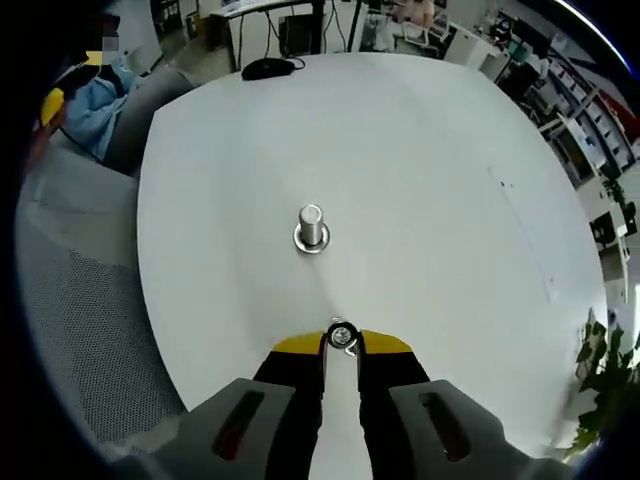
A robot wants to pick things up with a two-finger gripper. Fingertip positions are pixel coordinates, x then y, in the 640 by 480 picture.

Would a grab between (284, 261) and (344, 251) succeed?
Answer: No

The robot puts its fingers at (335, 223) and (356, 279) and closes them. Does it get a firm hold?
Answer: No

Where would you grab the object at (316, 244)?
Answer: [[310, 258], [312, 203]]

